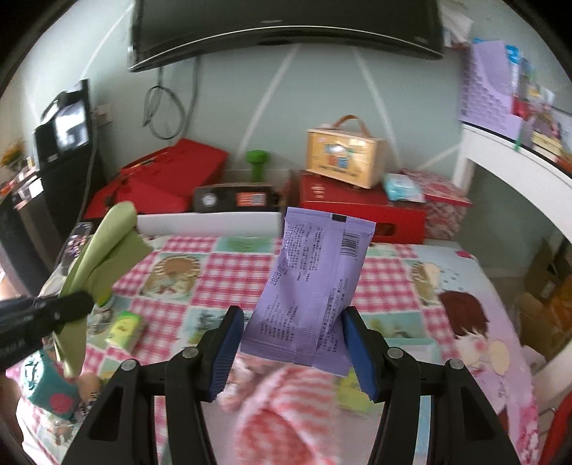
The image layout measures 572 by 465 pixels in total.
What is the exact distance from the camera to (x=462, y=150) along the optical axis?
0.498 m

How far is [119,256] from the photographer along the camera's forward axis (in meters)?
0.137

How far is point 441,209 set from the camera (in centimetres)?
51.7

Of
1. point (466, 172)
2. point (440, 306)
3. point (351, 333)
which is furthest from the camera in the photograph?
point (466, 172)

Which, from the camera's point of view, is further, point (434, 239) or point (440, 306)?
point (434, 239)

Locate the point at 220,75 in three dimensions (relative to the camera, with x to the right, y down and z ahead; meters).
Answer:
(-0.220, -0.563, 0.505)

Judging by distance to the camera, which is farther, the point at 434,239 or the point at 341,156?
the point at 434,239

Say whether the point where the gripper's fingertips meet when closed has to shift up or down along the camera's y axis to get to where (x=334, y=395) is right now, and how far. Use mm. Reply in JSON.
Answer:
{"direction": "down", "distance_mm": 105}

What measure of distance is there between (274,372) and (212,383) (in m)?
0.169

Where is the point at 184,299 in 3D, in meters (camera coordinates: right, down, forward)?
(-0.169, 0.077, 0.320)

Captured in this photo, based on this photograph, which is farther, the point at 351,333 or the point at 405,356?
the point at 351,333

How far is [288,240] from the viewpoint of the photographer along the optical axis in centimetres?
13.6

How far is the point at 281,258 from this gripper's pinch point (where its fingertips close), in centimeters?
3.3

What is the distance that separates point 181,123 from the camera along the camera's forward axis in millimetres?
600

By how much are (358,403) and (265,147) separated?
707mm

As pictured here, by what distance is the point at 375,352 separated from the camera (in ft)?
0.239

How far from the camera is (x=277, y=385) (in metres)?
0.191

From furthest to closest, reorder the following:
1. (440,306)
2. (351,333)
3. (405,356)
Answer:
(440,306)
(351,333)
(405,356)

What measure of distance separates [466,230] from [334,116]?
0.742 meters

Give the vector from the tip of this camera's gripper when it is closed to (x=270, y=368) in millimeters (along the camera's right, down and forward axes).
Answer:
(-22, 89, 85)

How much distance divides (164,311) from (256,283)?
0.160m

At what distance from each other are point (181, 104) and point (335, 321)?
80.9 centimetres

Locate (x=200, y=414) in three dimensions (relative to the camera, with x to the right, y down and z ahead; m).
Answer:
(-0.027, 0.048, 0.048)

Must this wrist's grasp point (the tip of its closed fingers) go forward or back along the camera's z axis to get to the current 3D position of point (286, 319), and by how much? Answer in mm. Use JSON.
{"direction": "back", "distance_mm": 21}

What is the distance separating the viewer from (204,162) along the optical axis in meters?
0.565

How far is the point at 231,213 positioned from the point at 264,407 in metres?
0.388

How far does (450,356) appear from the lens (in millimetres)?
225
